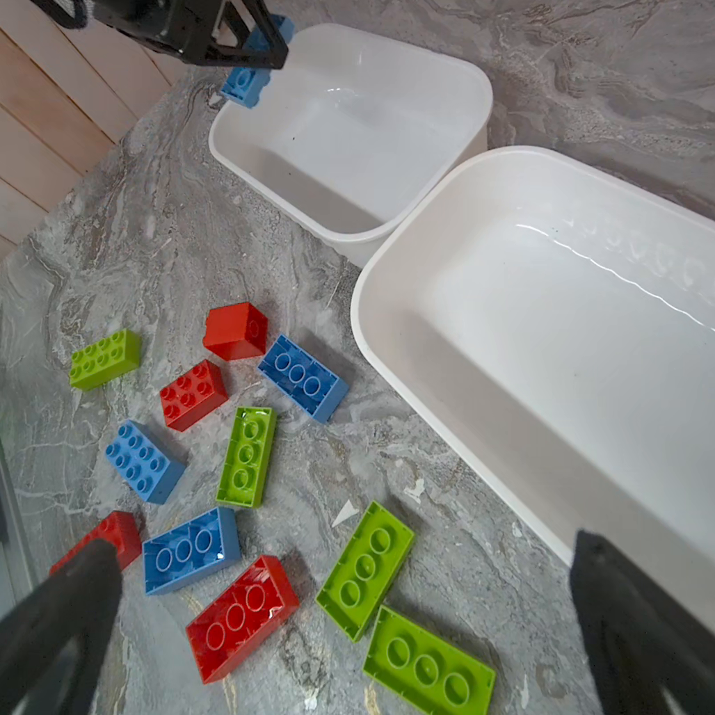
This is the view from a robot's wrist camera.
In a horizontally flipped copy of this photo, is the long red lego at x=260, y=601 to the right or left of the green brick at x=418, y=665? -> Right.
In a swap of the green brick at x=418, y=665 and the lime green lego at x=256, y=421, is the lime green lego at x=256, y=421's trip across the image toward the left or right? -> Right.
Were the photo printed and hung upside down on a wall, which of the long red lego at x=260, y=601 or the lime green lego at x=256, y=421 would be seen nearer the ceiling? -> The long red lego.
